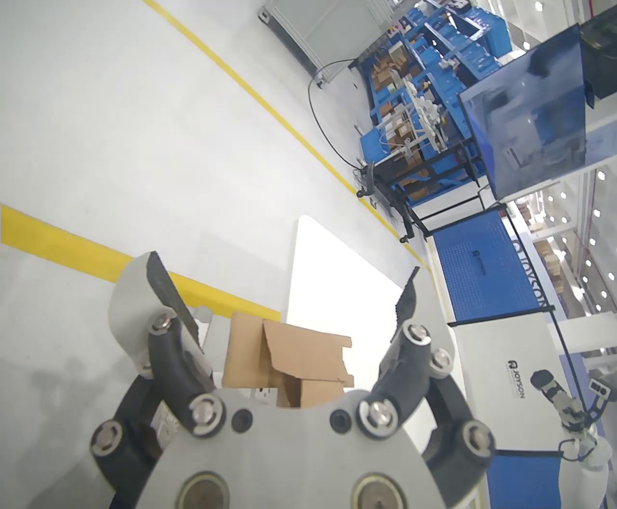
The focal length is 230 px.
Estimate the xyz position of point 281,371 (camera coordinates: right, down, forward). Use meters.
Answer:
(-0.016, 0.132, 0.269)

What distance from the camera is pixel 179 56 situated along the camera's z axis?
46.91 inches

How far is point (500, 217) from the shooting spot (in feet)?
10.301

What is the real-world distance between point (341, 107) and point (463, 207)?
2.259 metres

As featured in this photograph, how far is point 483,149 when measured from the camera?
1962 millimetres

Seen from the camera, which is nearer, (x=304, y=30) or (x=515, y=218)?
(x=304, y=30)

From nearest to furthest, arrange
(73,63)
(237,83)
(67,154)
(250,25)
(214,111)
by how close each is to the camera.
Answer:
(67,154) < (73,63) < (214,111) < (237,83) < (250,25)

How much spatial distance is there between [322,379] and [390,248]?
97.16 inches

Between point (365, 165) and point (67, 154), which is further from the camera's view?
point (365, 165)

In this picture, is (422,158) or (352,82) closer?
(422,158)

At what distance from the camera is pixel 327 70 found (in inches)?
99.40

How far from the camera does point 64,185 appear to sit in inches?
26.30

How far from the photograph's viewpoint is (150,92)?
0.992 meters

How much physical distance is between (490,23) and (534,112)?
5.354 ft

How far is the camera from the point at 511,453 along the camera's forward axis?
2119mm

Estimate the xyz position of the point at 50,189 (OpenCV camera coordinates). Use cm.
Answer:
(-73.0, -20.7, 63.7)

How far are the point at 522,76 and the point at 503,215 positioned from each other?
88.76 inches

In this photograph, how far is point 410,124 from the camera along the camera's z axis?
2.818 meters

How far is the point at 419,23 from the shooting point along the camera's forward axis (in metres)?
3.346

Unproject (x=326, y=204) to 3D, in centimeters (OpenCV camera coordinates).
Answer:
(24.6, -42.9, 181.5)

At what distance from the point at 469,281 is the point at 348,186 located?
2328mm

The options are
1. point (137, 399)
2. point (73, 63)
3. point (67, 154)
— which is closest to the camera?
point (137, 399)

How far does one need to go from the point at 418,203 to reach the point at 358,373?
3.407 meters
